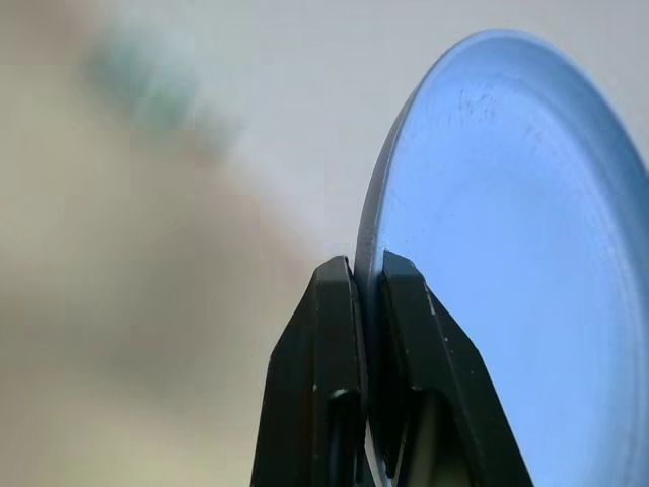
Input: How far into the scene is the point at 496,203, counting from the camera? Answer in cm. Digits only.
Output: 15.0
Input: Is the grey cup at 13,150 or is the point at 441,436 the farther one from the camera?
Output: Not in this picture
Input: between the blue plate at 496,264 and the point at 572,280 which is further from camera
Output: point at 572,280
